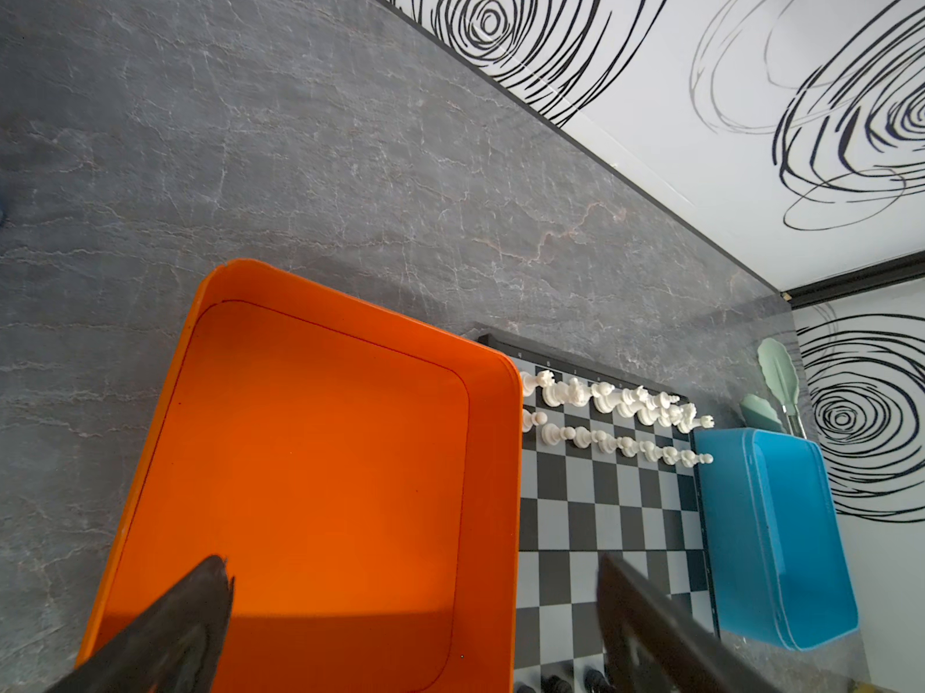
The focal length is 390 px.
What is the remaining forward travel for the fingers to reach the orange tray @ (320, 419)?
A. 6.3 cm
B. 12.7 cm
B
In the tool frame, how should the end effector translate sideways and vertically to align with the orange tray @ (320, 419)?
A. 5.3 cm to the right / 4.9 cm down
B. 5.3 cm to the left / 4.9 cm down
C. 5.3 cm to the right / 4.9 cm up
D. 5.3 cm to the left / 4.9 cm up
B
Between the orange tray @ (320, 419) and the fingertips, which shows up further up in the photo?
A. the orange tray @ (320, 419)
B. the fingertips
A
